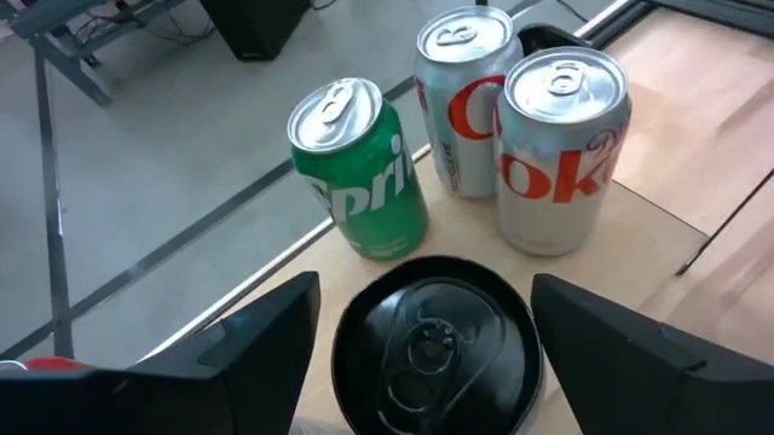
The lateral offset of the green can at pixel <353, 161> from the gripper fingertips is 3cm to the left.
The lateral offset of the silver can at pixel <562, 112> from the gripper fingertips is 7cm to the right.
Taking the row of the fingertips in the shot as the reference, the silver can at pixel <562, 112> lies above it.
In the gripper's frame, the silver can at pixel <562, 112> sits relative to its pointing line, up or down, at 4cm up.
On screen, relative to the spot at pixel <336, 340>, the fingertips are higher.
